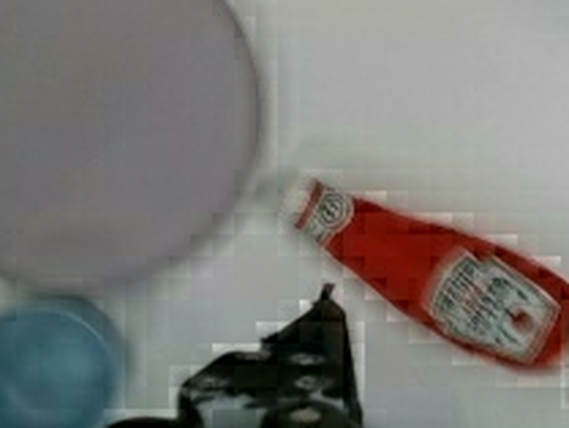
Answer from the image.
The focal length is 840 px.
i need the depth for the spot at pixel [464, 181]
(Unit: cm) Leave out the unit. 57.0
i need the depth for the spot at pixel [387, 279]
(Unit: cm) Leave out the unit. 54.5
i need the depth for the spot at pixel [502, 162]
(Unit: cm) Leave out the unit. 57.1
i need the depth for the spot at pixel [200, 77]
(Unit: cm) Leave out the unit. 56.1
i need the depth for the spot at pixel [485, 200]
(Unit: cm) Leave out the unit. 57.0
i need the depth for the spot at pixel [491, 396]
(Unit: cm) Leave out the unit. 57.4
